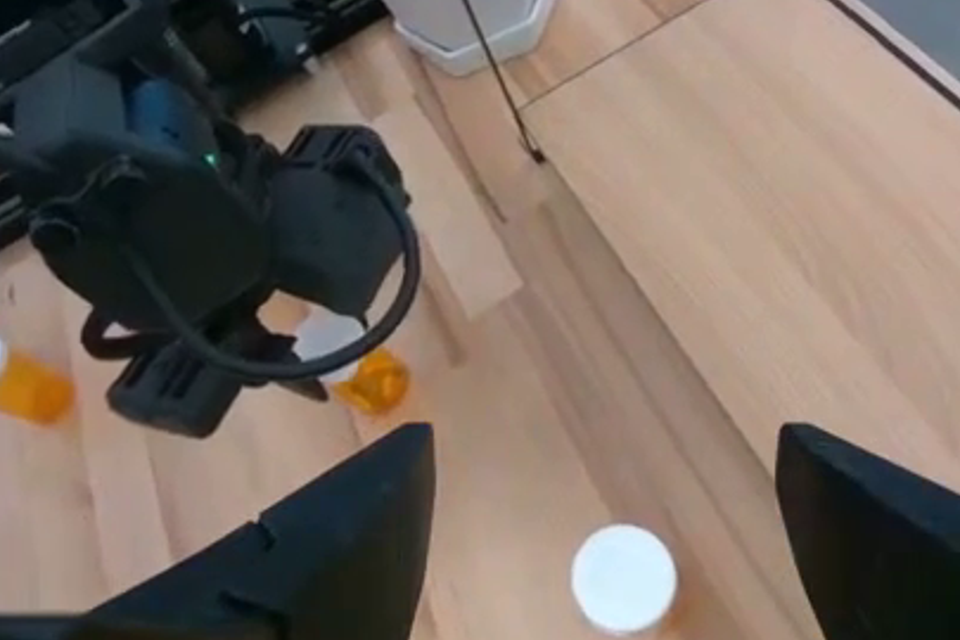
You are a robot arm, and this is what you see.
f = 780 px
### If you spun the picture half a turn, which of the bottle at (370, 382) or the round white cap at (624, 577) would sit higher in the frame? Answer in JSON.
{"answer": "the round white cap"}

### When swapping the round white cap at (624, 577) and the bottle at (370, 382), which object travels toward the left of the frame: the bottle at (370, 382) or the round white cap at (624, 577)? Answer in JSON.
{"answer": "the round white cap"}

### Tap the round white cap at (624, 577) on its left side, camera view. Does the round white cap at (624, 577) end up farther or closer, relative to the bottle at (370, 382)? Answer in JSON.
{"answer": "farther"}

